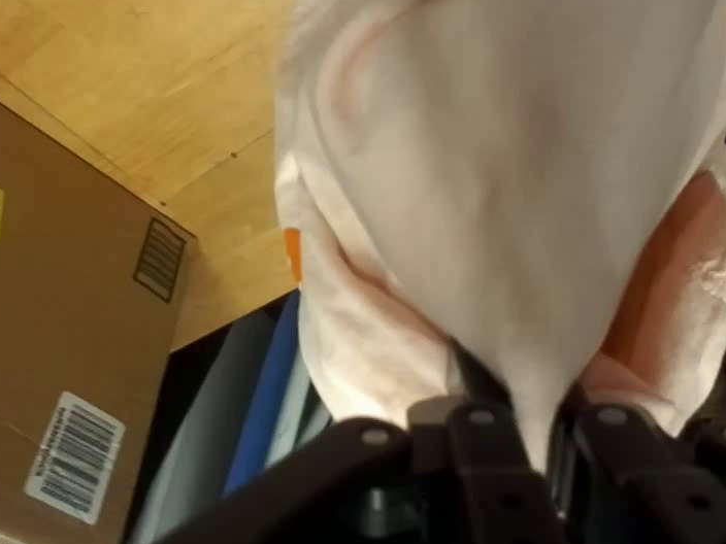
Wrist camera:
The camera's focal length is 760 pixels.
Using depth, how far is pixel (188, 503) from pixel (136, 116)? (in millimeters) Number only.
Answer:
988
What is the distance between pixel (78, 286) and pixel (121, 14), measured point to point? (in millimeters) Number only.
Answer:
197
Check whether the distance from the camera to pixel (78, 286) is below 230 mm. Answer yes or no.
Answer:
no
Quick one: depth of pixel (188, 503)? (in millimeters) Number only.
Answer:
1402
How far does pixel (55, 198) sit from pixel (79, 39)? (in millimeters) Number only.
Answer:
120
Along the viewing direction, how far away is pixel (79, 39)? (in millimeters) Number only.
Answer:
551
